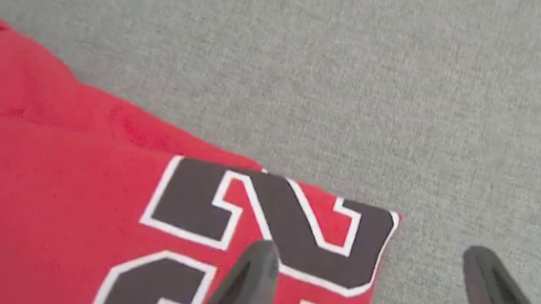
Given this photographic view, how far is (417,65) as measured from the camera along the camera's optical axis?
0.205 metres

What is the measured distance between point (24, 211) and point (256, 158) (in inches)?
3.21

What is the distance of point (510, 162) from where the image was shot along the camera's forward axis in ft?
0.600

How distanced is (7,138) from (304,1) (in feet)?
0.432

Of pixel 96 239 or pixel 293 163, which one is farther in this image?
pixel 293 163

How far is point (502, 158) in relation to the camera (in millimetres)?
184

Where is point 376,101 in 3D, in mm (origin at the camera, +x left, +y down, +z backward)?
(-45, -22, -200)

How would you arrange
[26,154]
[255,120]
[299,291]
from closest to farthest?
[299,291] → [26,154] → [255,120]

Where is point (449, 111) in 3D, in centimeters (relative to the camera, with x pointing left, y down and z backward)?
(-7.7, -1.8, -19.5)

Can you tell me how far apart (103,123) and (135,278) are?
0.068 meters

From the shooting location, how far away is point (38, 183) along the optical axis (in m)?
0.170

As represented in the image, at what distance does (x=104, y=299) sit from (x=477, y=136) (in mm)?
153

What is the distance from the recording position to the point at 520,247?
0.556ft

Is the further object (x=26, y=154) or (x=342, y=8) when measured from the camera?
(x=342, y=8)

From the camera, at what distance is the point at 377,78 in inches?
8.04

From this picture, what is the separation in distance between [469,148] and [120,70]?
15.1 centimetres

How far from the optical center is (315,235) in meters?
0.157

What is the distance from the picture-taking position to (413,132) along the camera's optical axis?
7.58 inches

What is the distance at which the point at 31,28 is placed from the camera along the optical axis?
22.9cm

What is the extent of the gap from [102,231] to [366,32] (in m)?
0.136

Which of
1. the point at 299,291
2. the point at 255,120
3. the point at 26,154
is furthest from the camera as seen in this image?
the point at 255,120

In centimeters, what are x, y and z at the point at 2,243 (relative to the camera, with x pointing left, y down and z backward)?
(8.5, 3.0, -16.3)
